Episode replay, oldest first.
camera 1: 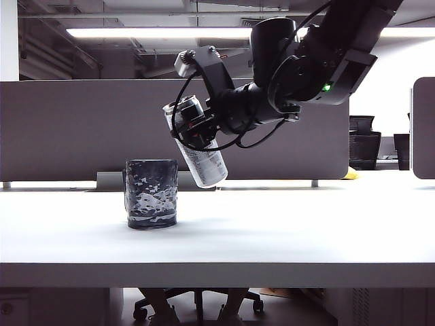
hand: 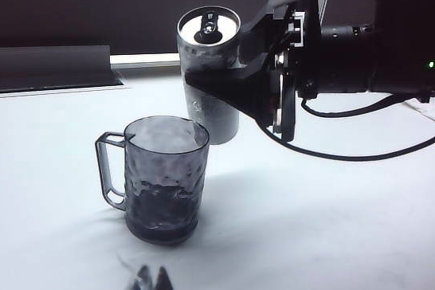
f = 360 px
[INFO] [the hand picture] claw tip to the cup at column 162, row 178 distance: 8.1 inches
